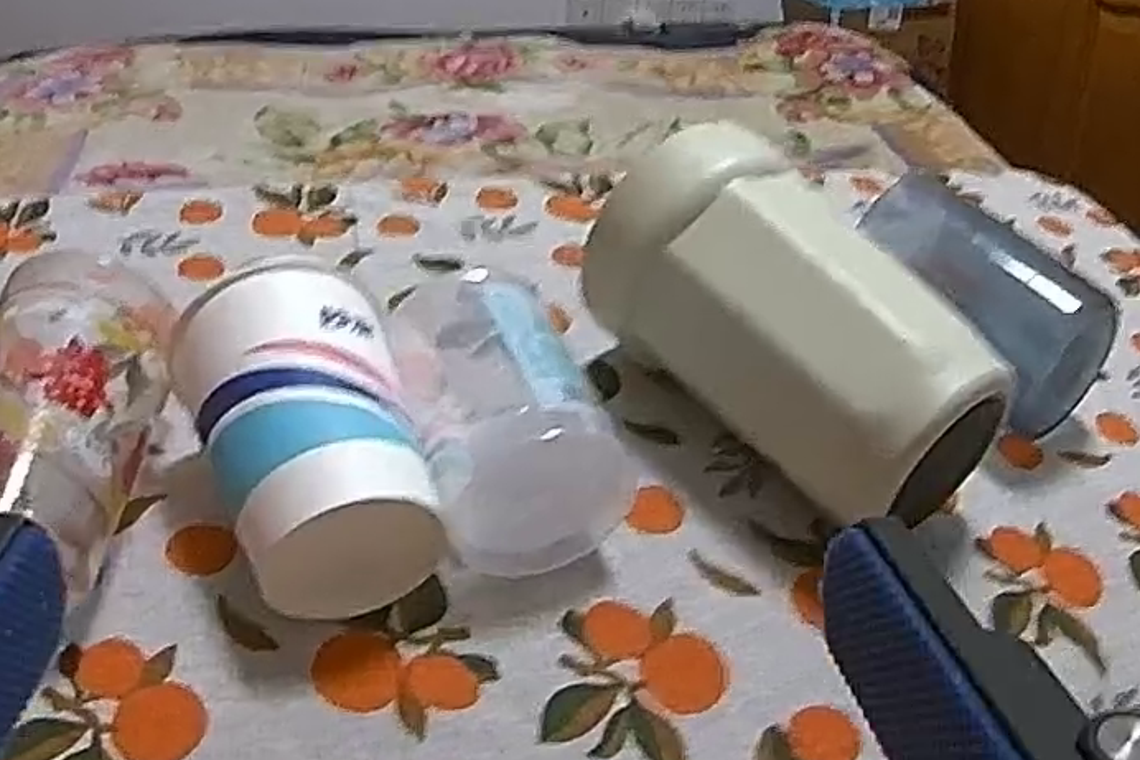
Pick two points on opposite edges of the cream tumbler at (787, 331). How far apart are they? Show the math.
Physical size ≈ 7.3 cm
Opposite edges: (716, 418), (867, 237)
Size in the image = √((867 − 716)² + (418 − 237)²) = 236 px
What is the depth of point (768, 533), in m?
0.291
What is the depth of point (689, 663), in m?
0.248
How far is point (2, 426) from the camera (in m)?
0.240
